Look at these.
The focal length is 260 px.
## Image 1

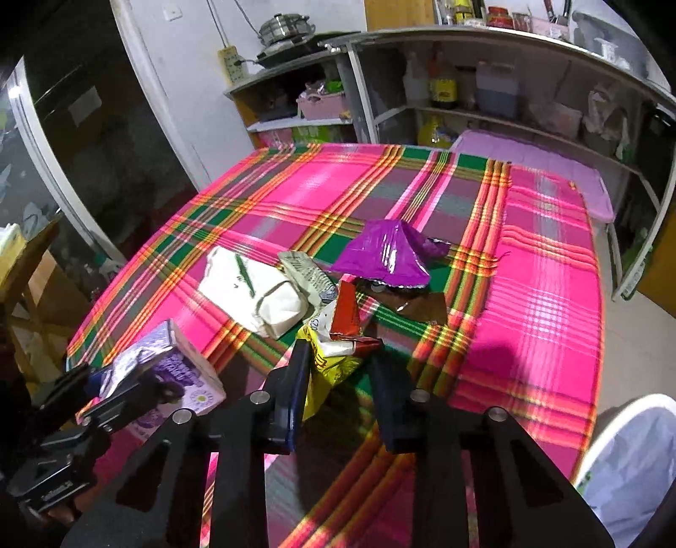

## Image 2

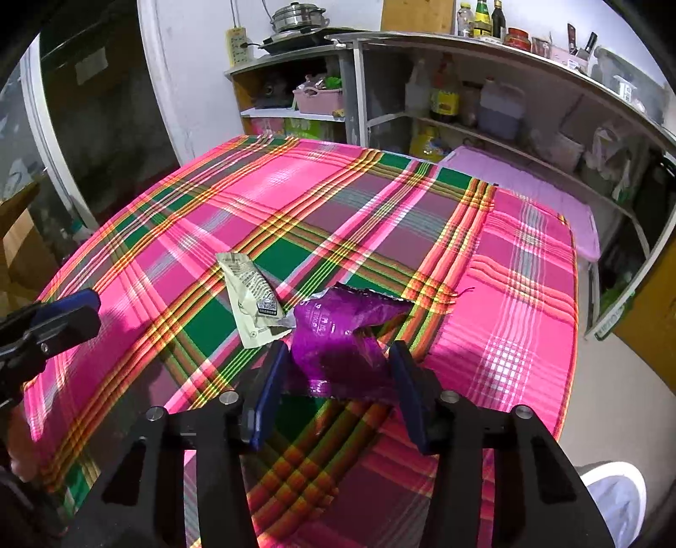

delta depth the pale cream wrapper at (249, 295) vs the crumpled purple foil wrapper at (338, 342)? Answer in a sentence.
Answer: From the camera, the pale cream wrapper at (249, 295) is more distant than the crumpled purple foil wrapper at (338, 342) by 0.05 m.
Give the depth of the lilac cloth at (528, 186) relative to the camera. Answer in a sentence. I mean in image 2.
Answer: The distance from the camera to the lilac cloth at (528, 186) is 0.59 m.
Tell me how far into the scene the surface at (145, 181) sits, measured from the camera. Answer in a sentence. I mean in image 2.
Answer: The surface at (145, 181) lies at roughly 1.94 m from the camera.
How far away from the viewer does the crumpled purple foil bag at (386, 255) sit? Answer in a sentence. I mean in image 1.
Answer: The range from the camera to the crumpled purple foil bag at (386, 255) is 0.15 m.
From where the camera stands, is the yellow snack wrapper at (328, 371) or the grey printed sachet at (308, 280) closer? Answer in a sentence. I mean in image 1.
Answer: When the yellow snack wrapper at (328, 371) and the grey printed sachet at (308, 280) are compared by distance to the camera, the closer is the yellow snack wrapper.
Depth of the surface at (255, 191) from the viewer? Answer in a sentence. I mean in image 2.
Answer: The distance from the camera to the surface at (255, 191) comes out to 0.27 m.
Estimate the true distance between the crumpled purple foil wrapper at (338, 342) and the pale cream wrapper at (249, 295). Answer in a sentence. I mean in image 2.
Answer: The straight-line distance between the crumpled purple foil wrapper at (338, 342) and the pale cream wrapper at (249, 295) is 0.08 m.
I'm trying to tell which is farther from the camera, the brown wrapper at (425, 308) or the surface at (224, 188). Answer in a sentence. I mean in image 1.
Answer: Between the brown wrapper at (425, 308) and the surface at (224, 188), the more distant from the lens is the surface at (224, 188).
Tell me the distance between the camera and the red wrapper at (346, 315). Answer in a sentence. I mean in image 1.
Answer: The depth at the red wrapper at (346, 315) is 0.12 m.
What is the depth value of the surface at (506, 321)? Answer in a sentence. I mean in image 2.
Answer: The distance from the camera to the surface at (506, 321) is 0.14 m.
